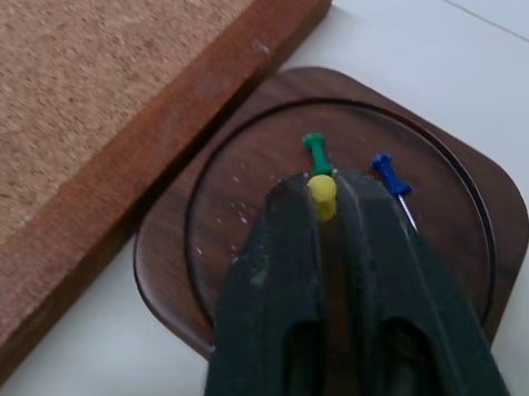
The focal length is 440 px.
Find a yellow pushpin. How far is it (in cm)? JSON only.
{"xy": [323, 187], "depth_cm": 9.5}
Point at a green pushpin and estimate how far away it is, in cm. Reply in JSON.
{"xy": [313, 140], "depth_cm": 12.7}
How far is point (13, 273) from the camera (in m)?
0.099
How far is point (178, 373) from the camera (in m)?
0.105
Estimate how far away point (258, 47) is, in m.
0.137
